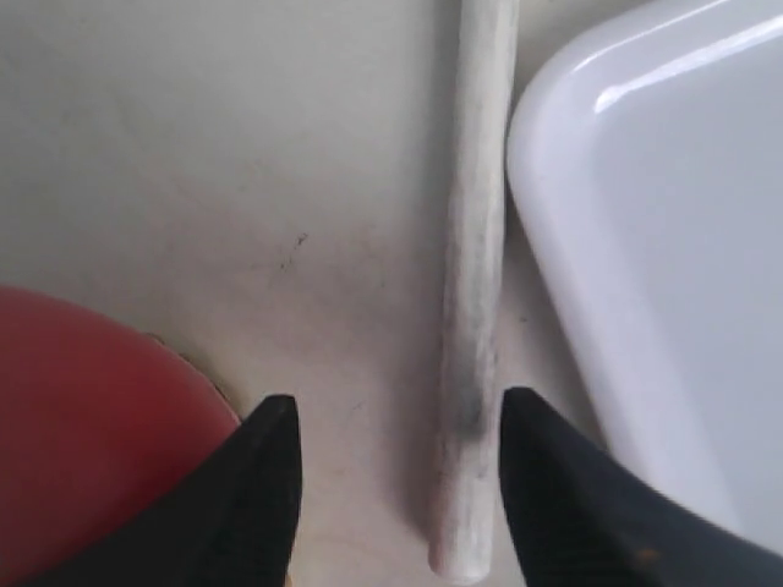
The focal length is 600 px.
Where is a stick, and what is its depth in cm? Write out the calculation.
Pixel: (460, 541)
Endpoints: (445, 289), (498, 292)
Apparent span = √((498 − 445)² + (292 − 289)²) = 53 px
Real span ≈ 1.2 cm
Distance = focal length × real span / apparent span = 600 × 1.2 / 53 = 13.6 cm
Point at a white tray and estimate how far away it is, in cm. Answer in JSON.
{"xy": [645, 143], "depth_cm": 14.2}
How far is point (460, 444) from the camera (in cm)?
13.7
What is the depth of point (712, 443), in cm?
13.1
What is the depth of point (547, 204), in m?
0.142
